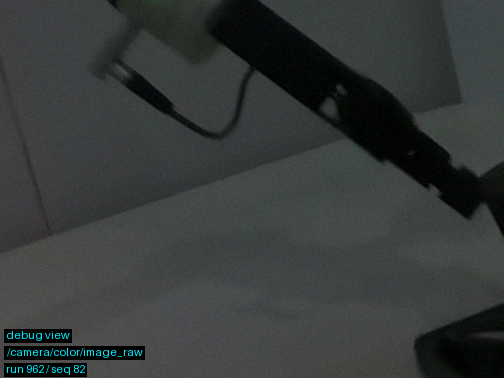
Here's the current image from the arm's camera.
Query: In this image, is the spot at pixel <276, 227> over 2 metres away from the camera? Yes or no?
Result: No.
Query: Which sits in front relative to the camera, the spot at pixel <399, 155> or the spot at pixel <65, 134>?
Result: spot at pixel <399, 155>
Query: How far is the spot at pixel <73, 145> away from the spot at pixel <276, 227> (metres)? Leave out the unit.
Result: 0.199
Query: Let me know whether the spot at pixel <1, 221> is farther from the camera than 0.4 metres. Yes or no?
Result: Yes.
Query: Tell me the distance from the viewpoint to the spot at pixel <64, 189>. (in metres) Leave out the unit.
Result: 0.843
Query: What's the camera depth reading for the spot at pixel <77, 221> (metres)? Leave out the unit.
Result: 0.854
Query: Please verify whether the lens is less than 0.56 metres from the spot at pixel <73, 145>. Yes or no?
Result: No.
